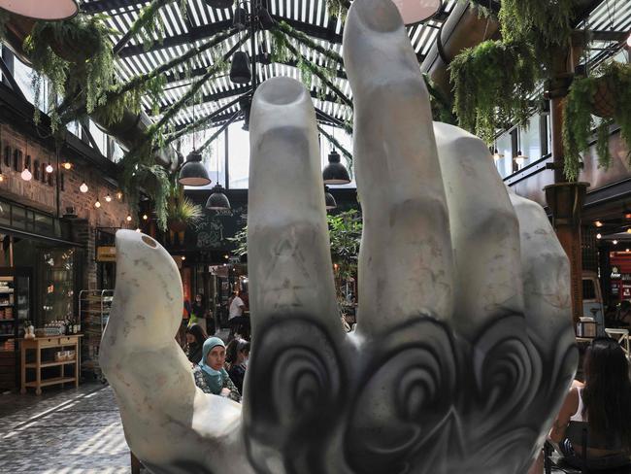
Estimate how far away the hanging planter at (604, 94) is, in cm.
405.1
